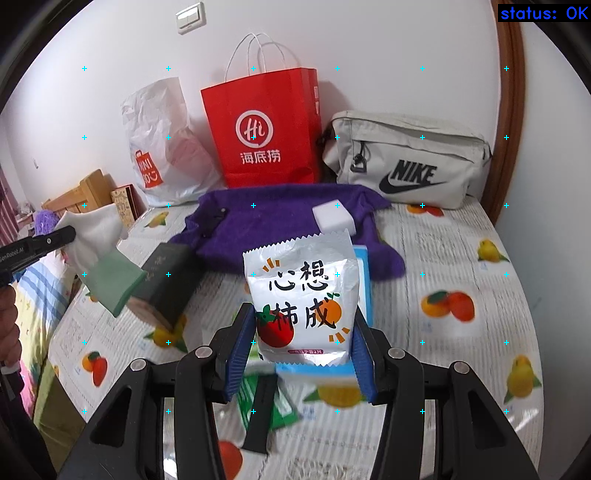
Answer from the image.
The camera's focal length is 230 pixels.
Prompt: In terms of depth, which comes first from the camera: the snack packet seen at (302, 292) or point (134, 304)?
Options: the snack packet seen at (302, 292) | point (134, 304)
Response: the snack packet seen at (302, 292)

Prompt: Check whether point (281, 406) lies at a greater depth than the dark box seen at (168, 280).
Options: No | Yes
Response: No

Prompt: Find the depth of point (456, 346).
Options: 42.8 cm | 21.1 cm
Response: 21.1 cm

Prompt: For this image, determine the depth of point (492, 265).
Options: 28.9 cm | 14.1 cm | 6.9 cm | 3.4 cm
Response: 28.9 cm

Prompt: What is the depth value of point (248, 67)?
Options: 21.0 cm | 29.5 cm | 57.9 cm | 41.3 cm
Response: 41.3 cm

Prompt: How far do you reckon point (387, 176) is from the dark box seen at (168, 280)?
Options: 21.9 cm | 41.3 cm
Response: 41.3 cm

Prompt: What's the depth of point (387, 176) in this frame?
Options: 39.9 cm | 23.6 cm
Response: 39.9 cm

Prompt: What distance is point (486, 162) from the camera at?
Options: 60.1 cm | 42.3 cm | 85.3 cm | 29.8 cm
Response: 42.3 cm

